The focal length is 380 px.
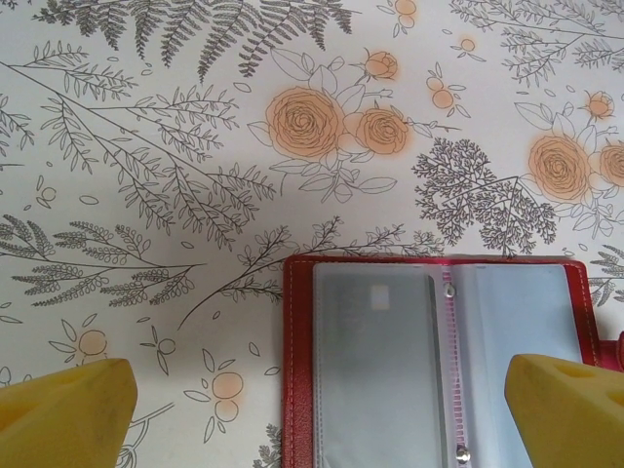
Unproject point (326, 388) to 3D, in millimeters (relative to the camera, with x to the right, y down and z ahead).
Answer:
(5, 68, 167)

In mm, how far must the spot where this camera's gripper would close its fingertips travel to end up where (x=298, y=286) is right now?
80

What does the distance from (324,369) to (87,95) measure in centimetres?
16.8

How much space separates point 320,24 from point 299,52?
22 millimetres

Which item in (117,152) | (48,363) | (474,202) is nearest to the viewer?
(48,363)

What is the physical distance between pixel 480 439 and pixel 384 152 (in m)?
0.144

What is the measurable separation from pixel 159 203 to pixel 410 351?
0.440 ft

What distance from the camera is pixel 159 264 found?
6.55 inches

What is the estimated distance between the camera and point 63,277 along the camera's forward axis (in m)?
0.159

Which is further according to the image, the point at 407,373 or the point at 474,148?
the point at 474,148

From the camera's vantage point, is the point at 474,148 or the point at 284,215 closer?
the point at 284,215

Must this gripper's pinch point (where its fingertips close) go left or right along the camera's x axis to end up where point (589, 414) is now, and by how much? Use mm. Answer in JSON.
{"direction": "right", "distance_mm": 48}

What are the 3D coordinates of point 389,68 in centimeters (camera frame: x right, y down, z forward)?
(4.1, -9.2, 20.9)

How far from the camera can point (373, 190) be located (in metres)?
0.192

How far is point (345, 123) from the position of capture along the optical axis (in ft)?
0.647

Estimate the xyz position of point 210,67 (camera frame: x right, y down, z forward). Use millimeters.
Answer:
(-53, -84, 191)

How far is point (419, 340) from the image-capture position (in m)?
0.177

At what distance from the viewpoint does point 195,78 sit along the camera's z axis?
0.188 meters

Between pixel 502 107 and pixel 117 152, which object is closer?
pixel 117 152

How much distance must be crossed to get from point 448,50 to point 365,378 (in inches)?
7.37

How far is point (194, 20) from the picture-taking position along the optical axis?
0.640 ft

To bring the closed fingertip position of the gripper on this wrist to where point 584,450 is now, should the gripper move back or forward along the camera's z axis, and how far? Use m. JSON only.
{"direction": "back", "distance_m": 0.024}

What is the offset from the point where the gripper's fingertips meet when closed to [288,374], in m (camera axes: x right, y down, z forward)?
(-0.014, 0.026, 0.071)

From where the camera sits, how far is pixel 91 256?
0.162 m

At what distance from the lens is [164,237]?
16.9 cm

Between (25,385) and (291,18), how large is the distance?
20.2cm

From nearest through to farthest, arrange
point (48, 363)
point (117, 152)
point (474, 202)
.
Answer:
point (48, 363) < point (117, 152) < point (474, 202)
